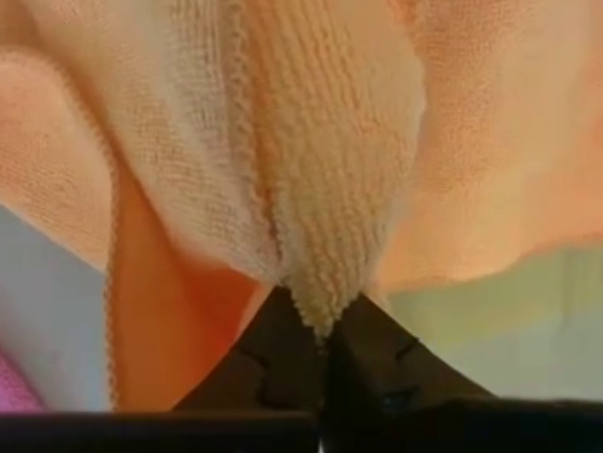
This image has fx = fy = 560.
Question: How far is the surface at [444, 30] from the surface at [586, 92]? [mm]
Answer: About 77 millimeters

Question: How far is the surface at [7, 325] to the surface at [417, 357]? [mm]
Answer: About 234 millimeters

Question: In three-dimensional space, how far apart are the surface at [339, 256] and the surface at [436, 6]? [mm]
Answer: About 109 millimeters

